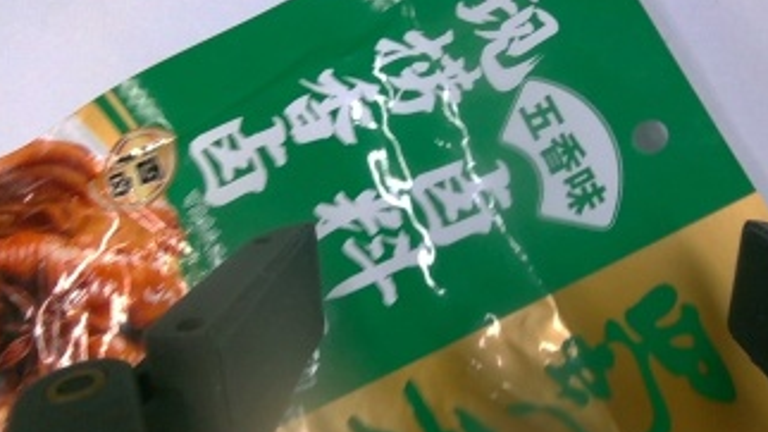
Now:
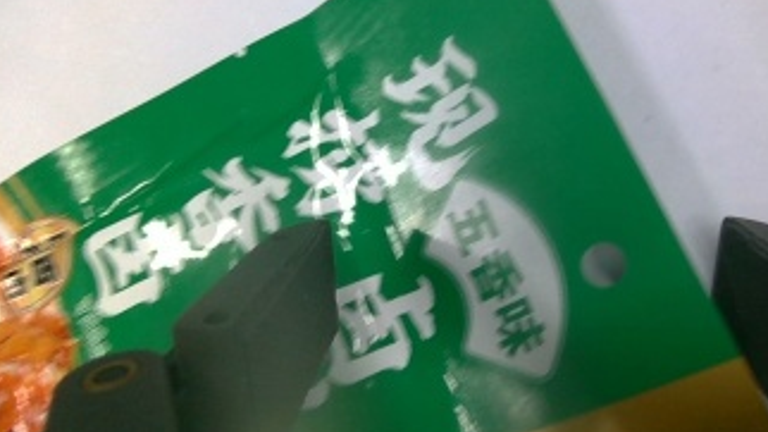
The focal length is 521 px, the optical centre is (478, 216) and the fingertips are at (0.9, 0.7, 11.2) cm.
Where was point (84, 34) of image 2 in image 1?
out of view
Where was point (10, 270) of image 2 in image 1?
[111, 175]
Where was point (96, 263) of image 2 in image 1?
[201, 161]
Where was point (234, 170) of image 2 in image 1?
[328, 79]
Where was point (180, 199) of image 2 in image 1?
[279, 104]
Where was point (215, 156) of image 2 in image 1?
[308, 69]
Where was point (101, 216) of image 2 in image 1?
[201, 122]
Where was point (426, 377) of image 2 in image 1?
[507, 238]
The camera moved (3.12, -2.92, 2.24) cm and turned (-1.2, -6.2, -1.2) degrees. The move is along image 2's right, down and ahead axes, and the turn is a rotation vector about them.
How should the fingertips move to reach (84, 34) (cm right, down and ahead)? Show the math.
Same point in image 1: out of view, so can't triangulate
Depth by eye ≈ 15.1 cm
Right of the camera ≈ -11.6 cm
Down from the camera ≈ -5.3 cm
From the fingertips = (right, down, depth) - fingertips = (-11.6, -5.3, 15.1) - (0.9, 0.7, 11.2) = (-12.5, -6.0, 3.9) cm
Is that point where the fingertips would close? no
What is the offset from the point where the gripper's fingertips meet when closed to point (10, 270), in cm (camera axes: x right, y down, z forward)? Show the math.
Same point in image 1: (111, 175)
Lens distortion: small
With the camera's turn undone = (111, 175) rotated by (1.2, 6.2, 1.2) degrees = (190, 160)
Parallax in x = 190 - 10 = 180 px
Pixels from centre = 190 - 478 = -288 px
Depth = (focal length · move right - pixels from centre · move ahead) / parallax = (521 · 3.12 - (-288) · 2.24) / 180 = (1625.52 - (-645.12)) / 180 = 2270.64 / 180 = 12.6 cm
Right of the camera = (x - centre x) · depth / focal length = (10 - 478) · 12.6 / 521 = -11.3 cm
Down from the camera = (y - centre y) · depth / focal length = (270 - 216) · 12.6 / 521 = 1.3 cm
From the fingertips = (right, down, depth) - fingertips = (-11.3, 1.3, 12.6) - (0.9, 0.7, 11.2) = (-12.2, 0.6, 1.4) cm
Is that point where the fingertips would close? no
